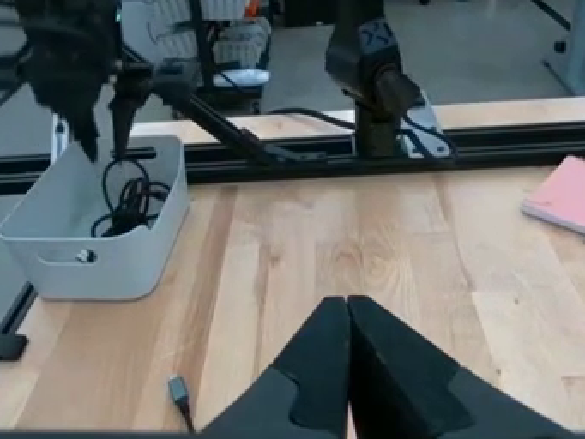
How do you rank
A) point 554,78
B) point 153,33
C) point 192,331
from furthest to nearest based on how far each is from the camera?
point 554,78 > point 153,33 > point 192,331

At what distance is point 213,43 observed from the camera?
267.8cm

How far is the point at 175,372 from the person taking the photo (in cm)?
45.4

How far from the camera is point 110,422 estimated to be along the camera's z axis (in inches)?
16.49

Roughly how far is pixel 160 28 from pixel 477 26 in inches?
82.51

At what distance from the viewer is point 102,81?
45.9 cm

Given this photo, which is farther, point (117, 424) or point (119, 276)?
point (119, 276)

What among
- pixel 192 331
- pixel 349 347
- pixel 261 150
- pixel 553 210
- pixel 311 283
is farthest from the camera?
pixel 261 150

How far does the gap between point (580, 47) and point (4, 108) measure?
3044 mm

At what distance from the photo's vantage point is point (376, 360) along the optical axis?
7.8 centimetres

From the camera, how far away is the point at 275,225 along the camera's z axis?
0.607 metres

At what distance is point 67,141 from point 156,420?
35.6cm

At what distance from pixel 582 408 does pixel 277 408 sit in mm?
412

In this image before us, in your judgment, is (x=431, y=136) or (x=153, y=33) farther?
(x=153, y=33)

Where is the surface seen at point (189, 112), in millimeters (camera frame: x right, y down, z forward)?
(-117, -122, 629)

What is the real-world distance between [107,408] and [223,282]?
161 mm

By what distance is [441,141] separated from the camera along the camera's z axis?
0.676 metres

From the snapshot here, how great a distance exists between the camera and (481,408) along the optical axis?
6.2 cm

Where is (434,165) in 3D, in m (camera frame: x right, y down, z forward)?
(0.170, -0.065, 0.665)

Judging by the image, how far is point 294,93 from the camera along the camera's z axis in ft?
9.418

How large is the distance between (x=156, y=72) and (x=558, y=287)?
402 millimetres

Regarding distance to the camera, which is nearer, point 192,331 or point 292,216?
point 192,331

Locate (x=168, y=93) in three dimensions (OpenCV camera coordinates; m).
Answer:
(-0.107, -0.109, 0.480)
